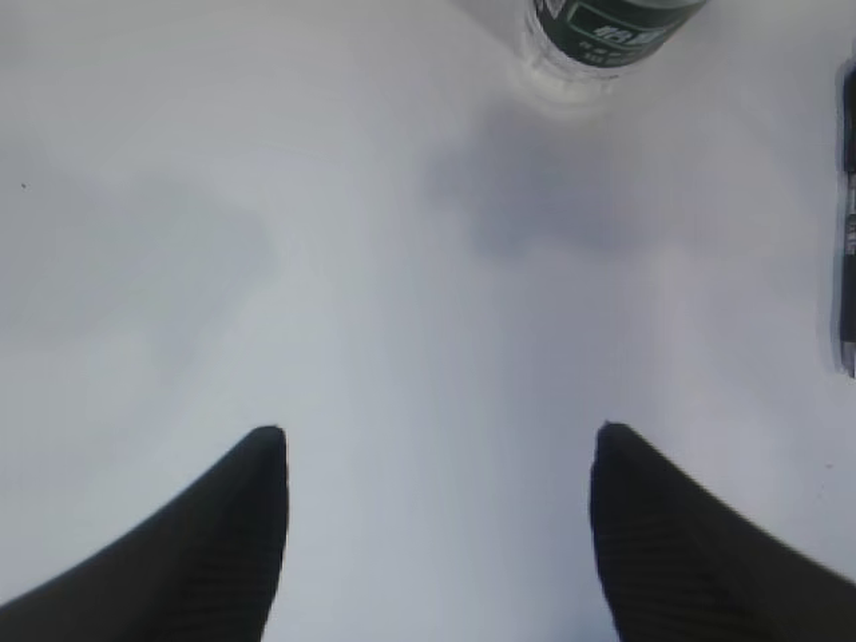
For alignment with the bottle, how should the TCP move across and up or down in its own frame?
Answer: right by 5.3 centimeters, up by 7.2 centimeters
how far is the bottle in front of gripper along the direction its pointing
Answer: 16.3 centimeters
